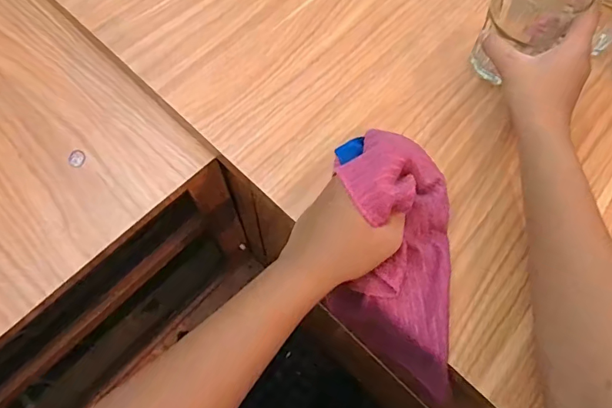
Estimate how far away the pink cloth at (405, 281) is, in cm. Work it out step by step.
Opposite edges: (371, 131), (441, 400)
Real span ≈ 24.6 cm
Span in the image = sqrt((441 - 371)^2 + (400 - 131)^2) = 278 px
Focal length ≈ 440 px
Depth = focal length * real span / span in the image = 440 * 24.6 / 278 = 38.9 cm
